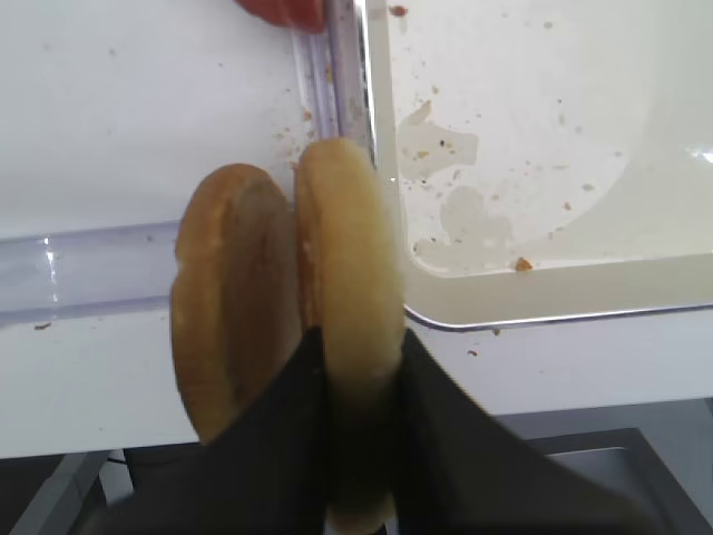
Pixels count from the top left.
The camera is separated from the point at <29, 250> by 21.1 centimeters.
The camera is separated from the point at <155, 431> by 24.3 centimeters.
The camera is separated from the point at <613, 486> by 45.3 centimeters.
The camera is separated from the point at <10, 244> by 21.0 centimeters.
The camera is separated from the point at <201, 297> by 12.3 centimeters.
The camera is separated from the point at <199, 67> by 18.8 centimeters.
